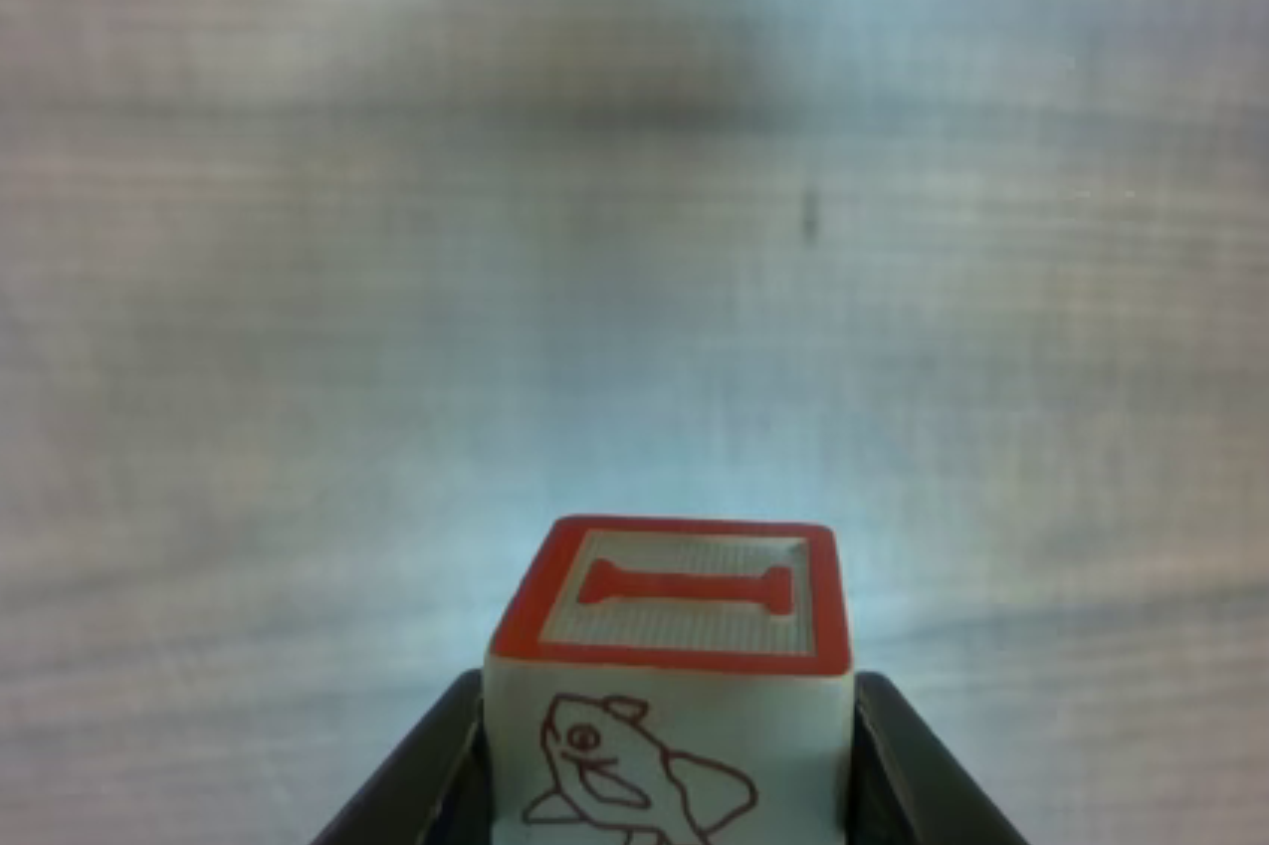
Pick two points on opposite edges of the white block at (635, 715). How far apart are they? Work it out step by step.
Actual size ~ 3.0 cm
Endpoints: (485, 715), (852, 715)
Apparent size = 852 - 485 = 367 px
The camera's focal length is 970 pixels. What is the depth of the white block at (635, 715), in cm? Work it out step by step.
Distance = focal length * actual size / apparent size = 970 * 3.0 / 367 = 7.9 cm
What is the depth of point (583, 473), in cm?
19.7
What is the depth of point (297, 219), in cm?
18.1
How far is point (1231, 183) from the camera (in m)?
0.17
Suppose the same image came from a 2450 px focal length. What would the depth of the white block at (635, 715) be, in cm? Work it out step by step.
Distance = focal length * actual size / apparent size = 2450 * 3.0 / 367 = 20.0 cm
